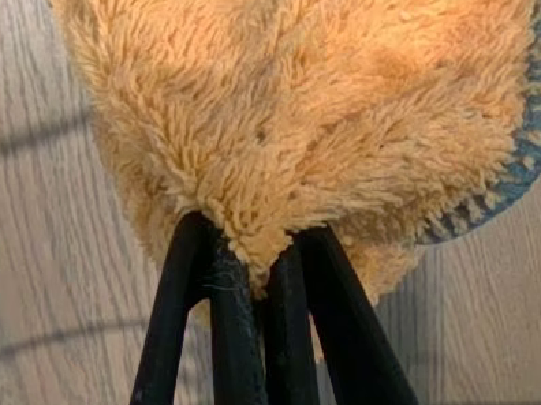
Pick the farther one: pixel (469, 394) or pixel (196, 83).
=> pixel (469, 394)
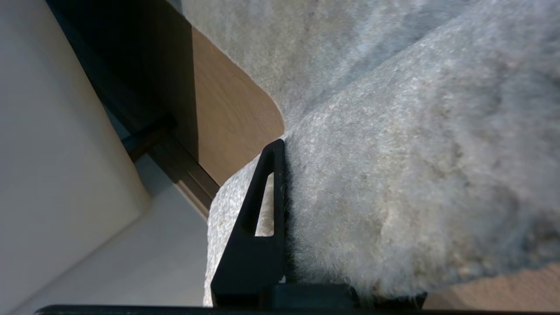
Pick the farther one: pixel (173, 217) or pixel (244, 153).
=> pixel (173, 217)
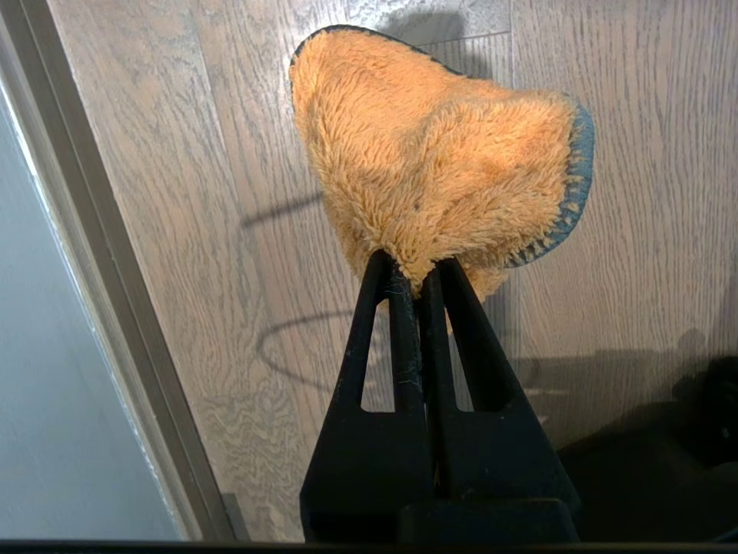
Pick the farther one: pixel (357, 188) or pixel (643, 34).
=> pixel (643, 34)
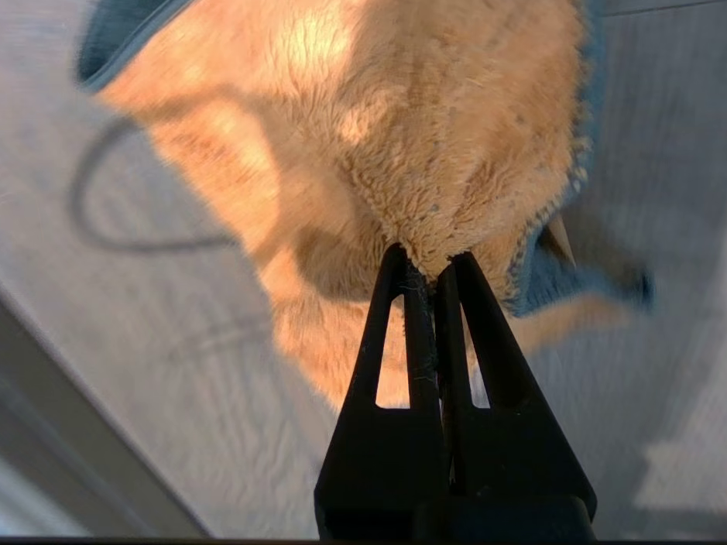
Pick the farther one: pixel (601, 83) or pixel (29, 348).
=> pixel (29, 348)
